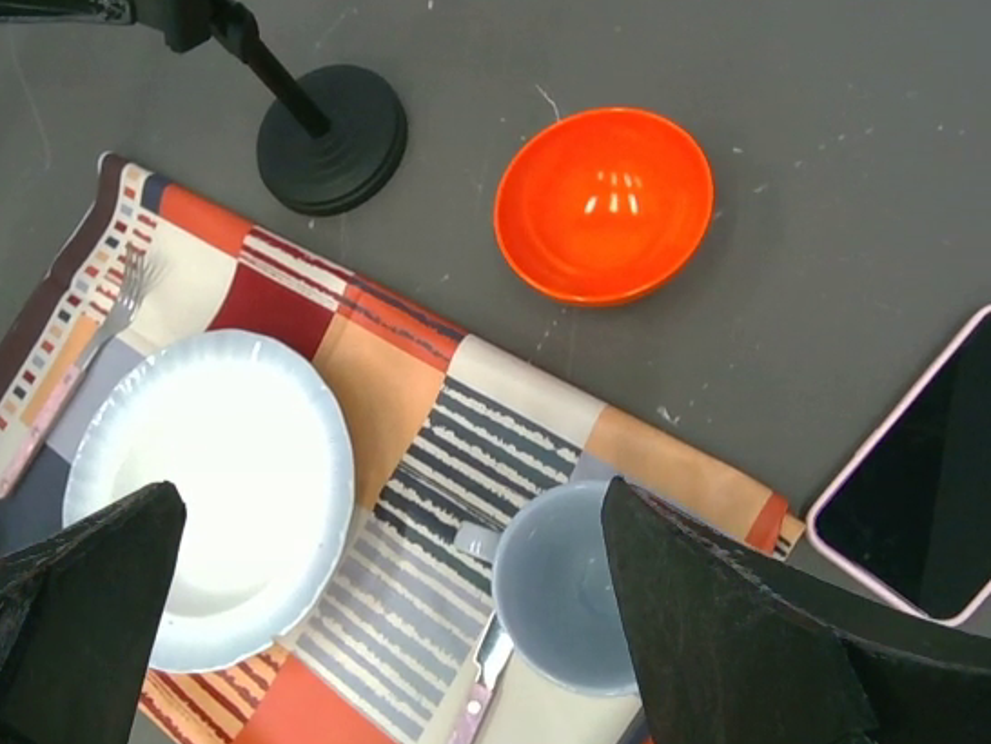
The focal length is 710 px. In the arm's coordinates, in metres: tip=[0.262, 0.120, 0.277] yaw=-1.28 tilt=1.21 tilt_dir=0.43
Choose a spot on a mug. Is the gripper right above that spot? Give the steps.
Mug: pixel (552, 594)
Spot straight below the gripper: (543, 569)
Gap right in the image ≈ 0.002 m
Gap up in the image ≈ -0.011 m
Image right, in the arm's axes = (cos(yaw), sin(yaw)) = (cos(-1.28), sin(-1.28)) = (0.287, -0.958)
Image up, in the arm's axes = (-sin(yaw), cos(yaw)) = (0.958, 0.287)
Move = gap right × image right + gap up × image up = 0.002 × (0.287, -0.958) + (-0.011) × (0.958, 0.287) = (-0.010, -0.005) m
Goal = tip + move = (0.262, 0.120) + (-0.010, -0.005) = (0.252, 0.115) m
Length of the move = √((-0.010)² + (-0.005)²) = 0.011 m
Lined up (within 0.02 m)? 0.011 < 0.02, so yes
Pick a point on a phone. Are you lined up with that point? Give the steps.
Phone: pixel (904, 516)
Spot straight below the gripper: (543, 569)
Gap right in the image ≈ 0.162 m
Gap up in the image ≈ 0.024 m
Image right, in the arm's axes = (cos(yaw), sin(yaw)) = (cos(-1.28), sin(-1.28)) = (0.287, -0.958)
Image up, in the arm's axes = (-sin(yaw), cos(yaw)) = (0.958, 0.287)
Move = gap right × image right + gap up × image up = 0.162 × (0.287, -0.958) + 0.024 × (0.958, 0.287) = (0.069, -0.148) m
Goal = tip + move = (0.262, 0.120) + (0.069, -0.148) = (0.331, -0.028) m
Length of the move = √(0.069² + (-0.148)²) = 0.163 m
Lined up (within 0.02 m)? 0.163 ≥ 0.02, so no
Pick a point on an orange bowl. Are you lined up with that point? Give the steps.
Orange bowl: pixel (605, 198)
Spot straight below the gripper: (543, 569)
Gap right in the image ≈ 0.042 m
Gap up in the image ≈ 0.203 m
Image right, in the arm's axes = (cos(yaw), sin(yaw)) = (cos(-1.28), sin(-1.28)) = (0.287, -0.958)
Image up, in the arm's axes = (-sin(yaw), cos(yaw)) = (0.958, 0.287)
Move = gap right × image right + gap up × image up = 0.042 × (0.287, -0.958) + 0.203 × (0.958, 0.287) = (0.207, 0.018) m
Goal = tip + move = (0.262, 0.120) + (0.207, 0.018) = (0.469, 0.138) m
Length of the move = √(0.207² + 0.018²) = 0.208 m
Lined up (within 0.02 m)? 0.208 ≥ 0.02, so no
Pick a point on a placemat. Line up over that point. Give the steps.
Placemat: pixel (323, 730)
Spot straight below the gripper: (543, 569)
Gap right in the image ≈ -0.141 m
Gap up in the image ≈ -0.082 m
Image right, in the arm's axes = (cos(yaw), sin(yaw)) = (cos(-1.28), sin(-1.28)) = (0.287, -0.958)
Image up, in the arm's axes = (-sin(yaw), cos(yaw)) = (0.958, 0.287)
Move = gap right × image right + gap up × image up = -0.141 × (0.287, -0.958) + (-0.082) × (0.958, 0.287) = (-0.119, 0.112) m
Goal = tip + move = (0.262, 0.120) + (-0.119, 0.112) = (0.143, 0.232) m
Length of the move = √((-0.119)² + 0.112²) = 0.163 m
Lined up already (within 0.02 m)? 0.163 ≥ 0.02, so no
